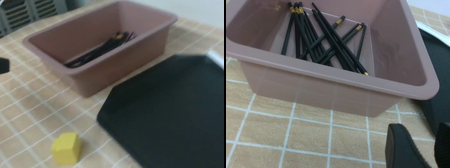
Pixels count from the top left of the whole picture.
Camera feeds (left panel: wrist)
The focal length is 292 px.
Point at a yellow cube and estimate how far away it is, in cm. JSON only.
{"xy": [66, 148], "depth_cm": 47.0}
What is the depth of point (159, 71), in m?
0.669
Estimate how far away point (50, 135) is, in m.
0.547
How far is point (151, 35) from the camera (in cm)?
64.9
